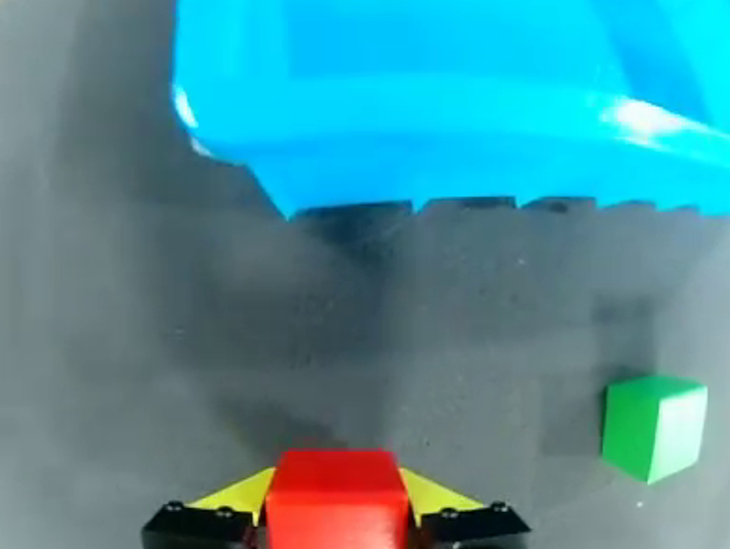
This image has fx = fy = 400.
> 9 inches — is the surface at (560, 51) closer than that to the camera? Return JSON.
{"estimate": true}
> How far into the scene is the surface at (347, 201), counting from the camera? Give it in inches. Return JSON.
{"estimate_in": 4.1}
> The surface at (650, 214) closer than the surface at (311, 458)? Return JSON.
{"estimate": false}
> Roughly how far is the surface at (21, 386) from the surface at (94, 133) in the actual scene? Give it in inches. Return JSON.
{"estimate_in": 3.9}
